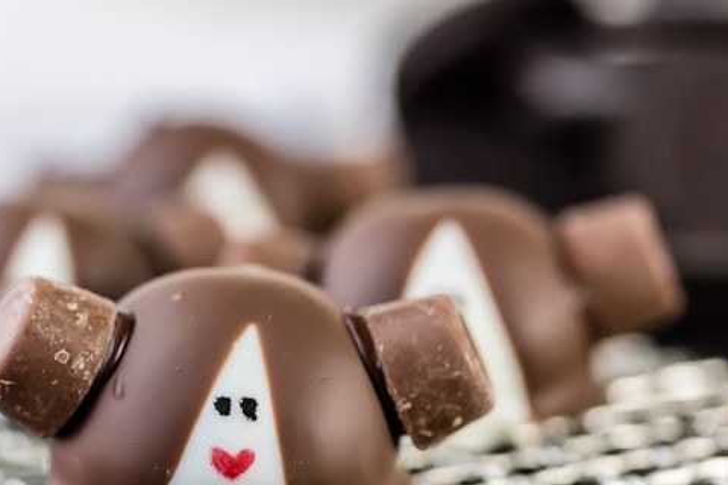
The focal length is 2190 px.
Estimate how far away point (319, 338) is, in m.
0.22
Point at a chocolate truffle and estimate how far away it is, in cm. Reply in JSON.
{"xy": [226, 408], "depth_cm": 21.9}
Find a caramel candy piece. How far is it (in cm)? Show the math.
Location: (44, 352)
Edge pixels: (0, 411), (88, 293)
Apparent size = sqrt((88 - 0)^2 + (411 - 293)^2) = 147 px
Actual size ≈ 1.5 cm
Depth = focal length * actual size / apparent size = 2190 * 1.5 / 147 = 22.3 cm
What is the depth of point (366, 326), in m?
0.23
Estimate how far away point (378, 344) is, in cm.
22.3
